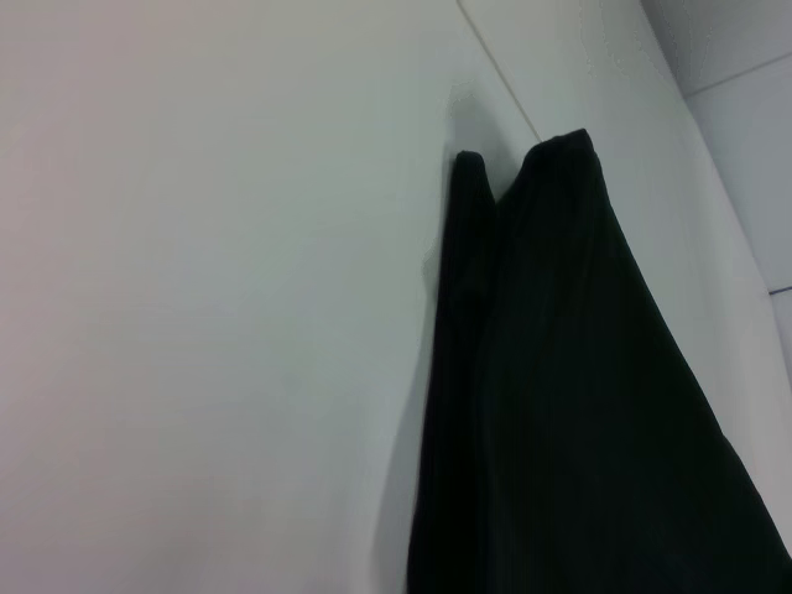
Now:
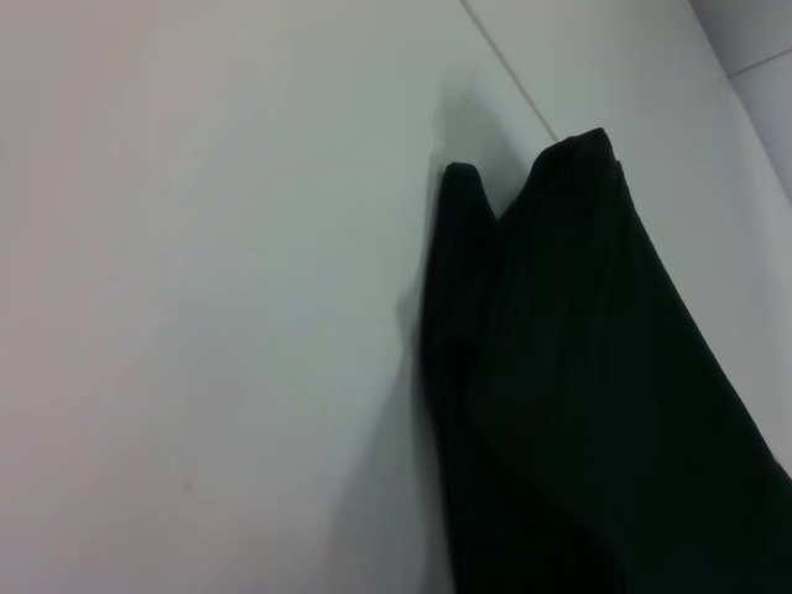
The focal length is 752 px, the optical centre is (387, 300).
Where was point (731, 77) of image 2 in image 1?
[686, 98]
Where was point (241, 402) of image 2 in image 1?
[317, 325]
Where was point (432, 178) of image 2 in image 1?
[445, 163]
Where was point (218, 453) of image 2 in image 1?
[303, 360]
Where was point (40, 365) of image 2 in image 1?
[188, 276]
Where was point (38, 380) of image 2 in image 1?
[188, 287]
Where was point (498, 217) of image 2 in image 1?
[497, 198]
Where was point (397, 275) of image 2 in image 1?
[422, 241]
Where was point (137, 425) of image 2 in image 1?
[251, 330]
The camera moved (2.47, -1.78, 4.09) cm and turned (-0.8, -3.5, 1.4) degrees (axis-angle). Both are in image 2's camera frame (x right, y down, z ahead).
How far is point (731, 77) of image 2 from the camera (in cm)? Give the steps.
In image 1: (686, 98)
Lens distortion: small
Without the rotation = (686, 98) rotated by (0.8, 3.5, -1.4) degrees = (737, 73)
Disparity in x = 737 - 731 = 6 px, too small to triangulate
Depth by eye ≈ 93.5 cm
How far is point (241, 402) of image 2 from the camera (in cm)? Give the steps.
In image 1: (317, 325)
Lens distortion: small
Without the rotation = (317, 325) rotated by (0.8, 3.5, -1.4) degrees = (364, 316)
Disparity in x = 364 - 241 = 123 px
Pixels from centre = 364 - 387 = -23 px
Depth = (focal length * move right - pixels from centre * move ahead) / disparity = (752 * 2.47 - (-23) * 4.09) / 123 = (1857.44 - (-94.07)) / 123 = 1951.51 / 123 = 15.9 cm
